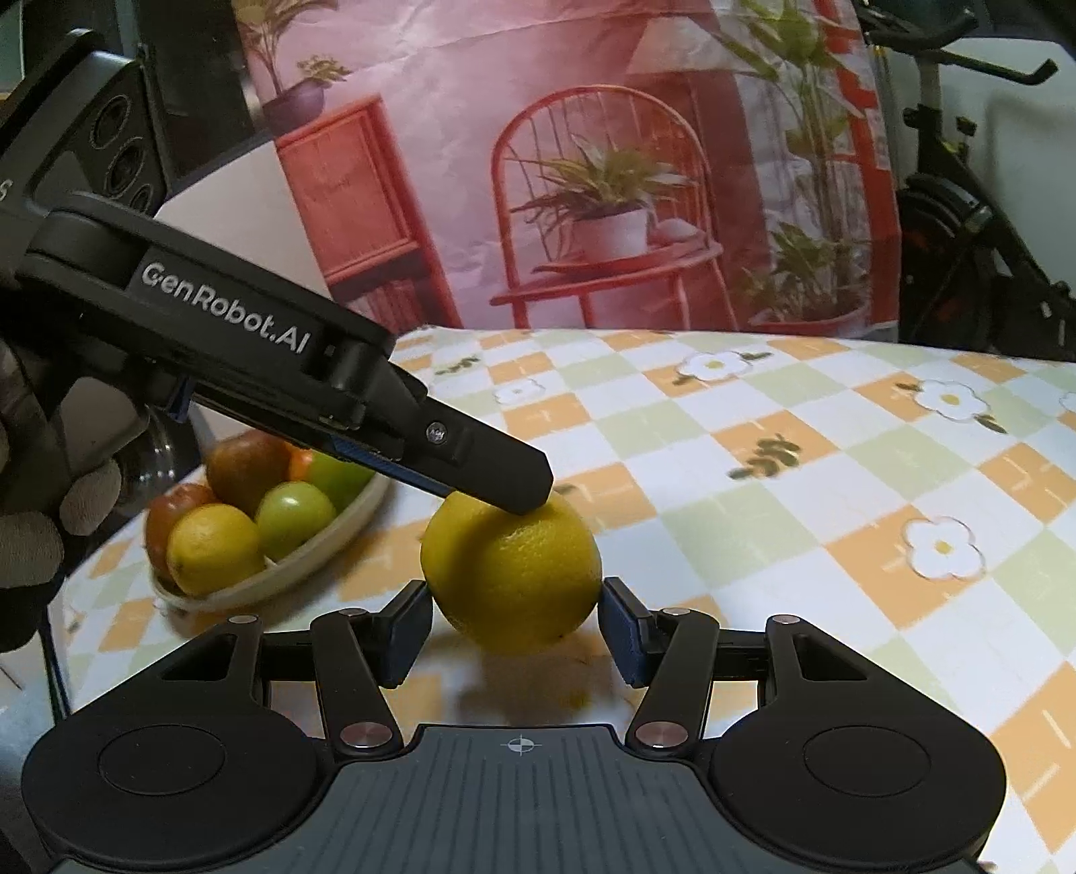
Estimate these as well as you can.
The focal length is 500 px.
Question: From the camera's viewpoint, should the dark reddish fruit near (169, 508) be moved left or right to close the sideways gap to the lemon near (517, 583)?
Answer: Right.

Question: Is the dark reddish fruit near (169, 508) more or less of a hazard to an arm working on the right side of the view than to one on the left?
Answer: Less.

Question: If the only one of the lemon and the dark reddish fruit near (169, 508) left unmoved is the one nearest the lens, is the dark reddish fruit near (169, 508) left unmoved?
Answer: No.

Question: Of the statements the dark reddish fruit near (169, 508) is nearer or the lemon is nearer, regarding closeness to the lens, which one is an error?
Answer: The dark reddish fruit is nearer.

